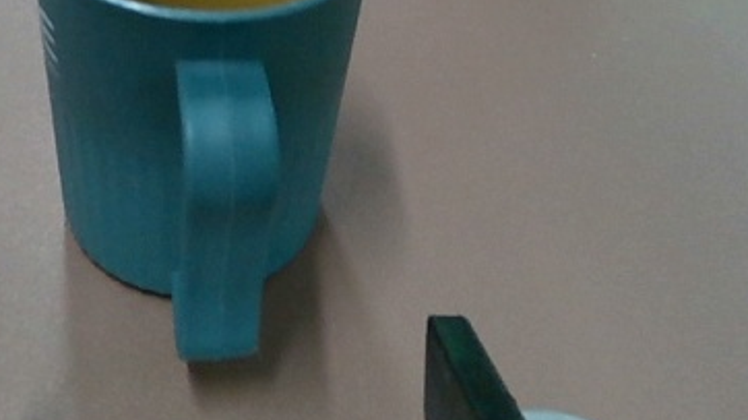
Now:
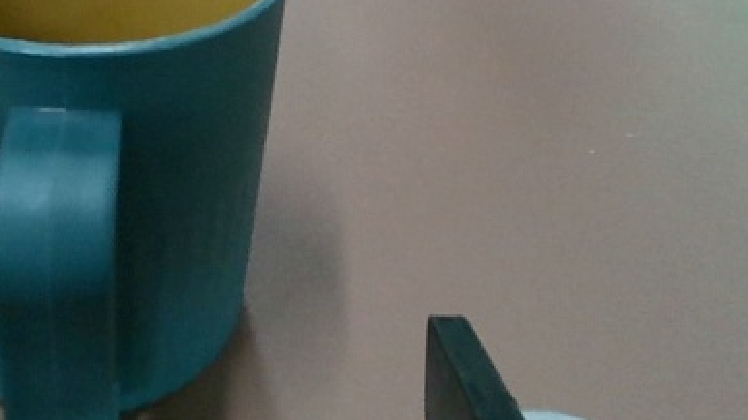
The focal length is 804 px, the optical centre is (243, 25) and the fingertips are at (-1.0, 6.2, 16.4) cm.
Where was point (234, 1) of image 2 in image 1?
out of view
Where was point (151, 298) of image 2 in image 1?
[271, 200]
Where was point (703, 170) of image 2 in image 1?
[690, 68]
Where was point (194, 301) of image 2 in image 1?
[298, 201]
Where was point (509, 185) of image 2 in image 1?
[523, 87]
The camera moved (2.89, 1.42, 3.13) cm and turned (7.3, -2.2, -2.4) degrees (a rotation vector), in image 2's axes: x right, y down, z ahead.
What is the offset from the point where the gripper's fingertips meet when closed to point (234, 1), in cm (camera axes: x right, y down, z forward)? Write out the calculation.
Match in image 1: out of view, so can't triangulate
Depth by eye: about 18.3 cm
Right of the camera = (x - centre x) * depth / focal length = (234 - 243) * 18.3 / 804 = -0.2 cm
Down from the camera = (y - centre y) * depth / focal length = (1 - 25) * 18.3 / 804 = -0.5 cm
From the fingertips = (right, down, depth) - fingertips = (-0.2, -0.5, 18.3) - (-1.0, 6.2, 16.4) = (0.8, -6.7, 1.9) cm
Between the fingers? no
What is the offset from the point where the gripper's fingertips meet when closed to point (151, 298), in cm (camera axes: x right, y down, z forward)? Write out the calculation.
Match in image 1: (271, 200)
Lens distortion: small
Corrected for the turn = (271, 200) rotated by (-7.3, 2.2, 2.4) degrees = (294, 313)
Shift in x = 294 - 151 = 143 px
Pixels from centre = 294 - 243 = 51 px
Depth = (focal length * move right - pixels from centre * move ahead) / shift = (804 * 2.89 - 51 * 3.13) / 143 = (2323.56 - 159.63) / 143 = 2163.93 / 143 = 15.1 cm
Right of the camera = (x - centre x) * depth / focal length = (151 - 243) * 15.1 / 804 = -1.7 cm
Down from the camera = (y - centre y) * depth / focal length = (298 - 25) * 15.1 / 804 = 5.1 cm
From the fingertips = (right, down, depth) - fingertips = (-1.7, 5.1, 15.1) - (-1.0, 6.2, 16.4) = (-0.7, -1.1, -1.3) cm
Between the fingers? maybe
